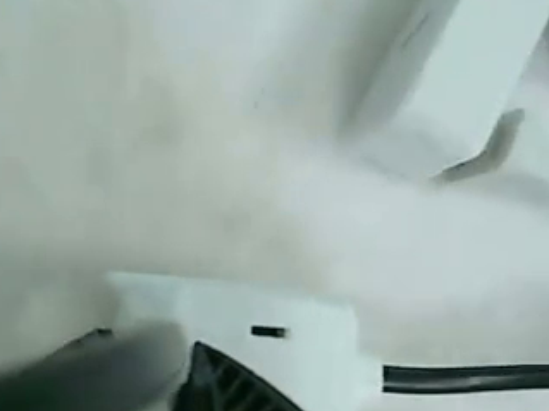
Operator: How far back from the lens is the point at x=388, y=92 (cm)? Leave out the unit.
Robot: 16.5
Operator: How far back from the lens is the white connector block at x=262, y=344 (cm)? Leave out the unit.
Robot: 13.8
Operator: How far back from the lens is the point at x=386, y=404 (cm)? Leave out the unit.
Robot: 16.7
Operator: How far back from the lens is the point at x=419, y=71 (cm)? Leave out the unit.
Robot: 15.7
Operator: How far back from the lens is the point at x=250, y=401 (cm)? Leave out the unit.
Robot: 11.6
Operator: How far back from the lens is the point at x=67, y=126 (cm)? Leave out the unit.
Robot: 16.6
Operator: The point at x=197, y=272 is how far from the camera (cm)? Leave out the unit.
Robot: 16.5
